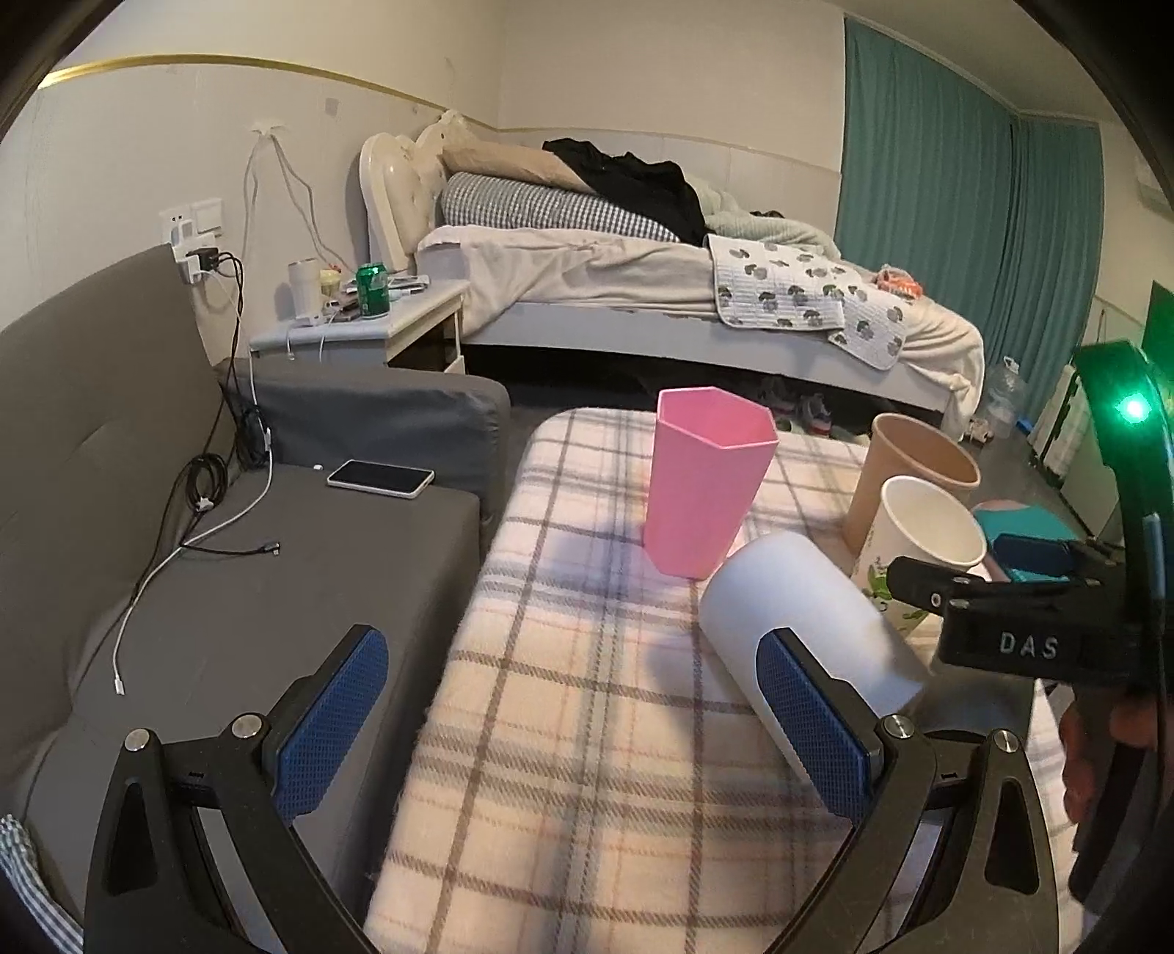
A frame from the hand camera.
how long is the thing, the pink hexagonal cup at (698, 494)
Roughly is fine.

4 inches

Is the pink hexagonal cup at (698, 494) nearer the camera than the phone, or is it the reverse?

the pink hexagonal cup

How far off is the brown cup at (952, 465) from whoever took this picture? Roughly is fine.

9 inches

